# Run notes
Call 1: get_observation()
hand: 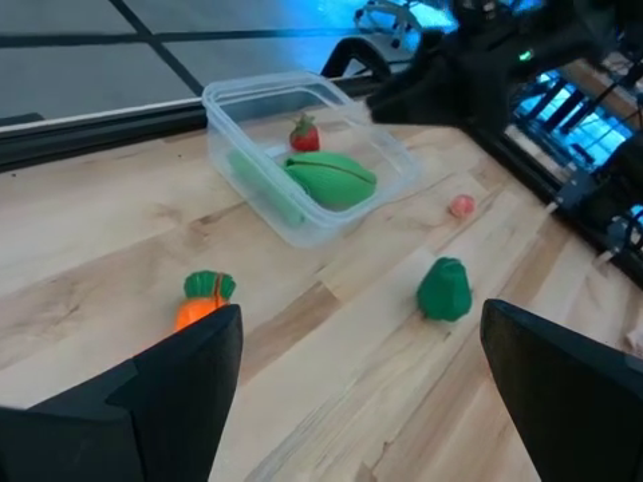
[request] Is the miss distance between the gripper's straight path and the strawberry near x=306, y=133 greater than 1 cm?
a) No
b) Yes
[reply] b)
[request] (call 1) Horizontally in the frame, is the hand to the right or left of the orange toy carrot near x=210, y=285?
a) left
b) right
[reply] b)
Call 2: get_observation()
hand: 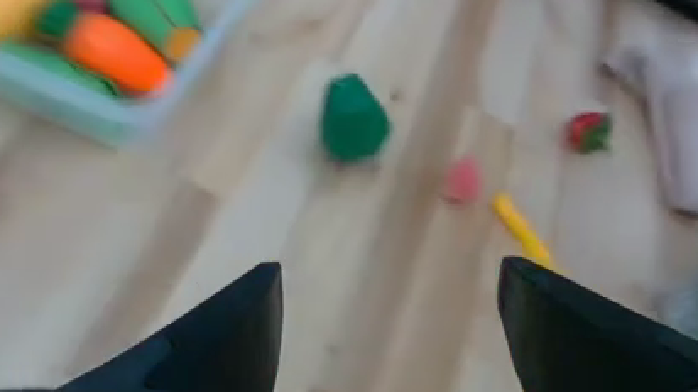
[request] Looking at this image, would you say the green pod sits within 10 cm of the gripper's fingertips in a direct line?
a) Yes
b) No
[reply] b)
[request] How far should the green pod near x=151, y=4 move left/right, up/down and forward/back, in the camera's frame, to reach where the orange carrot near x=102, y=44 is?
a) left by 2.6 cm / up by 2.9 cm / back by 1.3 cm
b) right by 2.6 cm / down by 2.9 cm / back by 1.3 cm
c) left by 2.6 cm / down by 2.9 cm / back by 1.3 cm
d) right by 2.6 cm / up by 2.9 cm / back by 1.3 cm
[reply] c)
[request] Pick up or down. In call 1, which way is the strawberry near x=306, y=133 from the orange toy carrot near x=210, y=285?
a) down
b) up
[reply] b)
